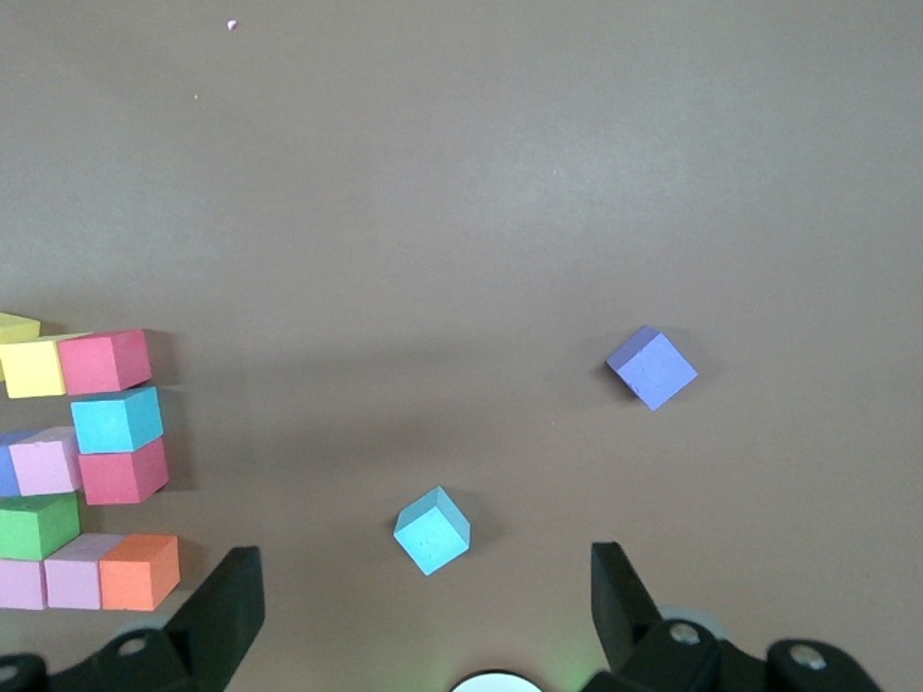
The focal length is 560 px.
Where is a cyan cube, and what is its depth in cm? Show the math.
Pixel: (434, 529)
Opposite edges: (411, 503), (453, 558)
Apparent span = sqrt((453 - 411)**2 + (558 - 503)**2) = 69 px
Actual span ~ 7.8 cm
Depth = focal length * actual span / apparent span = 560 * 7.8 / 69 = 63.3 cm
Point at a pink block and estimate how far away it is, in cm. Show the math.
Pixel: (107, 361)
Opposite edges: (100, 334), (109, 391)
Apparent span = sqrt((109 - 100)**2 + (391 - 334)**2) = 58 px
Actual span ~ 6.2 cm
Depth = focal length * actual span / apparent span = 560 * 6.2 / 58 = 59.9 cm
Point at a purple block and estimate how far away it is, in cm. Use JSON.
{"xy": [26, 584], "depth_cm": 63.3}
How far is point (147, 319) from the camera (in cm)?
63.6
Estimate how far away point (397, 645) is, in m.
0.698
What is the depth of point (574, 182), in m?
0.591
